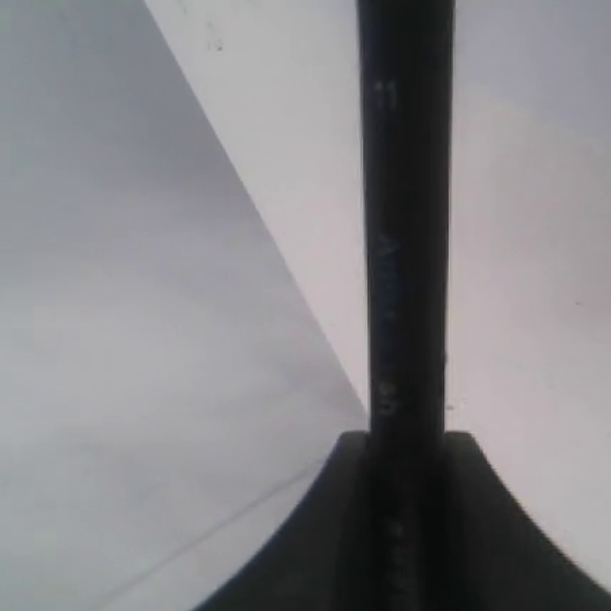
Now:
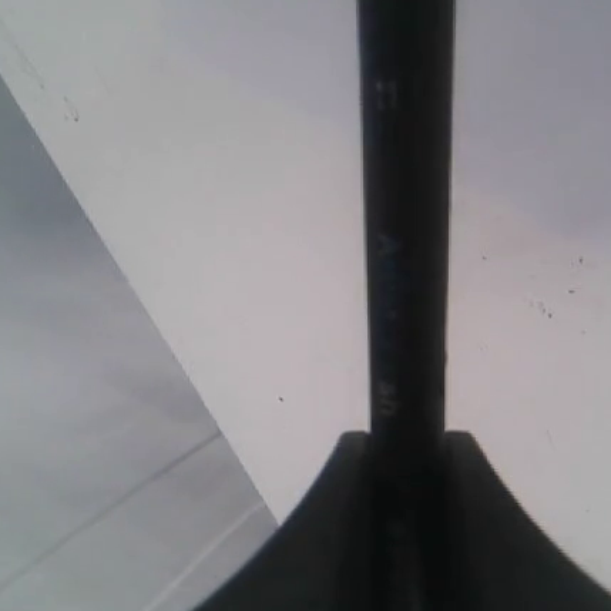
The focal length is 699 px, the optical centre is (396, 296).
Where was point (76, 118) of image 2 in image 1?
[219, 47]
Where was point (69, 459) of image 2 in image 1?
[209, 444]
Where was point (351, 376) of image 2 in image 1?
[548, 387]
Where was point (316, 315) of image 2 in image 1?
[503, 298]
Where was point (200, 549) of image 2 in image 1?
hidden
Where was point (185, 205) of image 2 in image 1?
[338, 149]
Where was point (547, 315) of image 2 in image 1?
out of view
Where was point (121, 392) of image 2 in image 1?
[268, 373]
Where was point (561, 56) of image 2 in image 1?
out of view
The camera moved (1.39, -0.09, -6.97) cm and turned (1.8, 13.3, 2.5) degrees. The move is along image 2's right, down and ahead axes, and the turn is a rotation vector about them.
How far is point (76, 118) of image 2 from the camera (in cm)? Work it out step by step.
Match in image 1: (219, 47)
Lens distortion: small
Without the rotation = (219, 47) rotated by (-1.8, -13.3, -2.5) degrees = (24, 62)
Disparity in y = 62 − 118 = -56 px
Pixels from centre = 62 − 296 = -234 px
Depth = (focal length × move down − pixels from centre × move ahead) ÷ disparity = (699 × (-0.09) − (-234) × (-6.97)) ÷ (-56) = (-62.91 − 1630.98) ÷ (-56) = -1693.89 ÷ (-56) = 30.2 cm
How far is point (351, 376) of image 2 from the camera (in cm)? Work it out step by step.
Match in image 1: (548, 387)
Lens distortion: small
Without the rotation = (548, 387) rotated by (-1.8, -13.3, -2.5) degrees = (388, 404)
Disparity in x = 388 − 351 = 37 px
Pixels from centre = 388 − 396 = -8 px
Depth = (focal length × move right − pixels from centre × move ahead) ÷ disparity = (699 × 1.39 − (-8) × (-6.97)) ÷ 37 = (971.61 − 55.76) ÷ 37 = 915.85 ÷ 37 = 24.8 cm
